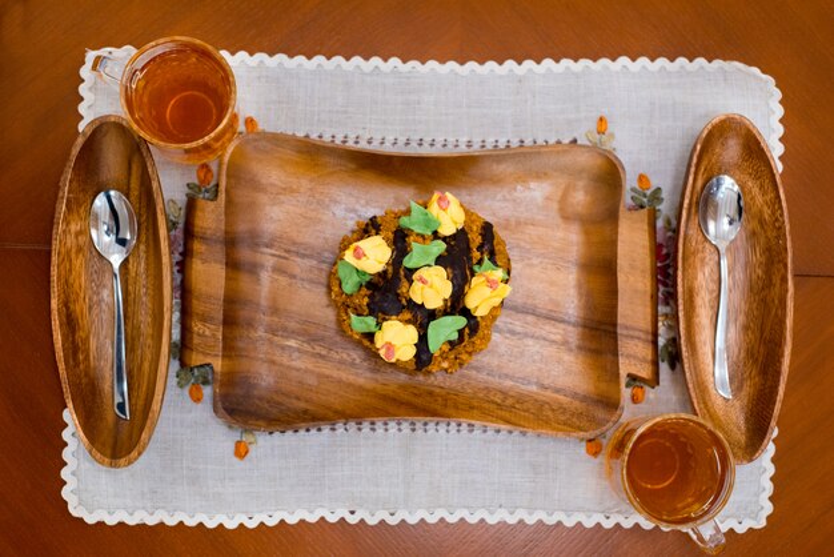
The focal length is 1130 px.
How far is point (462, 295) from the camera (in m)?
0.77
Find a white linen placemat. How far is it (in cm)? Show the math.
Location: (408, 447)
Edges: (88, 521), (733, 63)
Size in the image = √((733 - 88)² + (521 - 63)²) = 791 px
Real size ≈ 59.1 cm
Distance = focal length · real size / size in the image = 1130 · 59.1 / 791 = 84.4 cm
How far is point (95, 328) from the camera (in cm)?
78.8
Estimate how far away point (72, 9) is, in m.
0.86
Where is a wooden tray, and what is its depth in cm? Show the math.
Location: (339, 373)
Edges: (187, 281), (654, 297)
Size in the image = √((654 - 187)² + (297 - 281)²) = 467 px
Real size ≈ 33.7 cm
Distance = focal length · real size / size in the image = 1130 · 33.7 / 467 = 81.5 cm
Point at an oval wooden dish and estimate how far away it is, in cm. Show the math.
Location: (96, 295)
Edges: (107, 116), (115, 465)
Size in the image = √((115 - 107)² + (465 - 116)²) = 349 px
Real size ≈ 24.1 cm
Distance = focal length · real size / size in the image = 1130 · 24.1 / 349 = 78.0 cm
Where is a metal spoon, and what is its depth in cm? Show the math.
Location: (116, 251)
Edges: (111, 189), (124, 419)
Size in the image = √((124 - 111)² + (419 - 189)²) = 230 px
Real size ≈ 16.0 cm
Distance = focal length · real size / size in the image = 1130 · 16.0 / 230 = 78.6 cm
